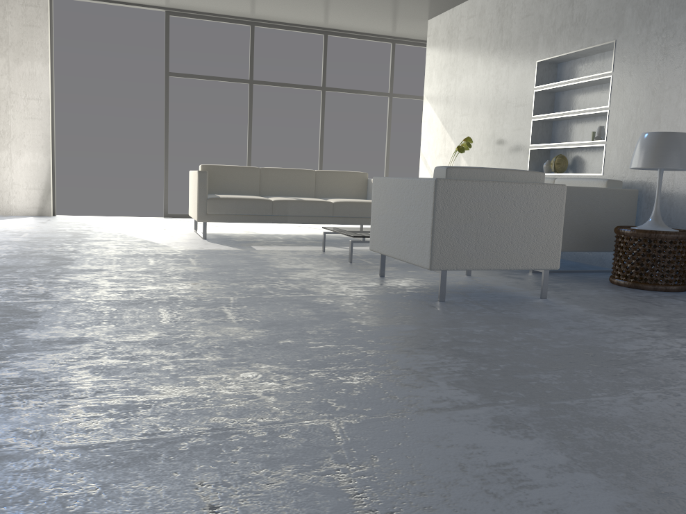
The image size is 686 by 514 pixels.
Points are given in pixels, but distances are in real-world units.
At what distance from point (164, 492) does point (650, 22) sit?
4442mm

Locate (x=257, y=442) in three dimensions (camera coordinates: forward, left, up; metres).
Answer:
(1.32, 0.18, -0.40)

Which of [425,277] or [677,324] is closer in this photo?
[677,324]

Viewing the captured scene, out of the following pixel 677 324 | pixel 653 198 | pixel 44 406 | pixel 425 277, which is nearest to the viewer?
pixel 44 406

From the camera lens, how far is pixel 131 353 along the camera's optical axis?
192 cm

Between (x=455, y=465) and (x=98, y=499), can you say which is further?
(x=455, y=465)

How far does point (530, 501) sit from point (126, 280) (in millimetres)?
2552

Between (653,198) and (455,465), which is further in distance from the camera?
(653,198)

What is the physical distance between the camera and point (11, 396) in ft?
4.99

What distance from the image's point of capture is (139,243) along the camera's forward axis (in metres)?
4.82

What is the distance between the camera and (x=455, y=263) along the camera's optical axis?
297 cm

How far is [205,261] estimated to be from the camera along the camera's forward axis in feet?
13.1

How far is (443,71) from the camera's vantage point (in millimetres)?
6998

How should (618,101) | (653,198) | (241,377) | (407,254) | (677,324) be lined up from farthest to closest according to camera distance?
(618,101) → (653,198) → (407,254) → (677,324) → (241,377)

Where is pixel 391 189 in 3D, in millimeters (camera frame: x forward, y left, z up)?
(3366, -263, 368)

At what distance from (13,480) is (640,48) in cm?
456

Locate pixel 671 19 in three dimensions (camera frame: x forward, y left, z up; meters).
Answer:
(4.06, -2.16, 1.57)

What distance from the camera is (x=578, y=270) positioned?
14.1 ft

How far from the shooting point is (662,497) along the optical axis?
3.81ft

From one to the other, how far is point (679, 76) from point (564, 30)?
4.32ft

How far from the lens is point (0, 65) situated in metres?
6.72

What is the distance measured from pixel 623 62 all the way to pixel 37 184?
240 inches

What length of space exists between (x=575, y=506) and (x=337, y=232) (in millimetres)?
3511
